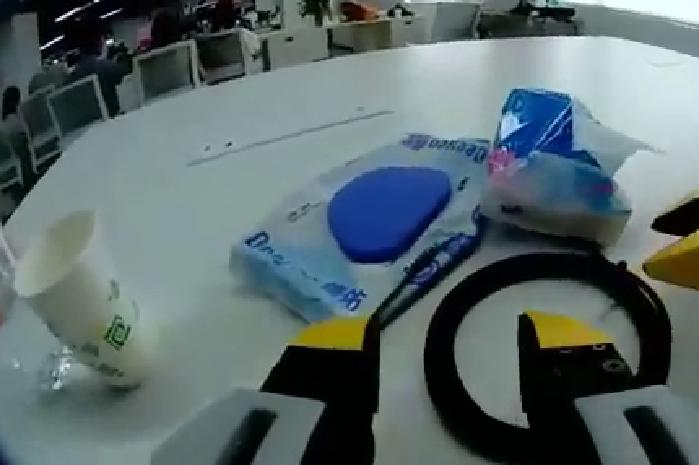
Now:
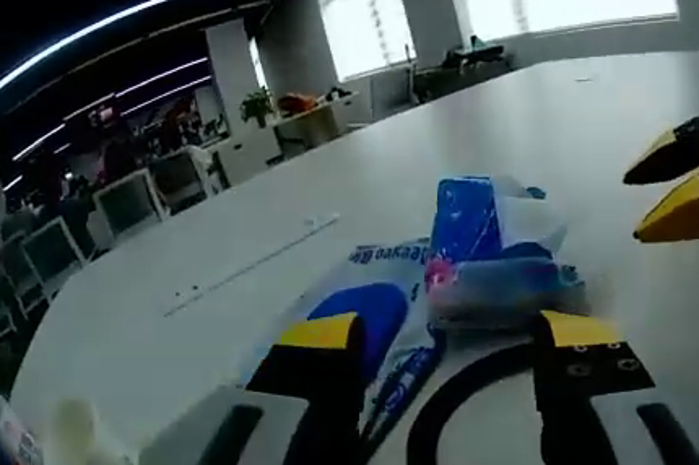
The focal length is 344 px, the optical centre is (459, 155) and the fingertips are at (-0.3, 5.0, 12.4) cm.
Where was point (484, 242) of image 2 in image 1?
[557, 140]
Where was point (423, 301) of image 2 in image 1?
[473, 190]
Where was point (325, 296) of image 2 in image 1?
[371, 169]
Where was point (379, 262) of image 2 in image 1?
[432, 151]
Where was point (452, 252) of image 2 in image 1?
[517, 148]
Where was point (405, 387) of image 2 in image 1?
[439, 265]
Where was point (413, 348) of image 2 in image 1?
[453, 232]
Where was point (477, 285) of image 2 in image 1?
[536, 180]
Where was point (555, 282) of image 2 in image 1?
[605, 203]
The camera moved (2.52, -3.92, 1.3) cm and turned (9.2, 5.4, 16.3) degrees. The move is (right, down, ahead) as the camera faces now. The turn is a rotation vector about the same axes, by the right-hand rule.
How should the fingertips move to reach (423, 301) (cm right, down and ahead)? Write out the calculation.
In image 1: (473, 190)
Lens distortion: too large to triangulate
Depth by eye: about 24.1 cm
Right of the camera: about -2.7 cm
Down from the camera: about 11.0 cm
From the fingertips = (right, down, depth) - fingertips = (-2.7, 11.0, 24.1) - (-0.3, 5.0, 12.4) = (-2.4, 6.0, 11.7) cm
If I closed now, would that point be between the fingertips? no
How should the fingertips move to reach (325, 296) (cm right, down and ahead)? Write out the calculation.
In image 1: (371, 169)
Lens distortion: too large to triangulate
Depth by eye: about 25.2 cm
Right of the camera: about -11.0 cm
Down from the camera: about 11.7 cm
From the fingertips = (right, down, depth) - fingertips = (-11.0, 11.7, 25.2) - (-0.3, 5.0, 12.4) = (-10.7, 6.7, 12.8) cm
If I closed now, would that point be between the fingertips? no
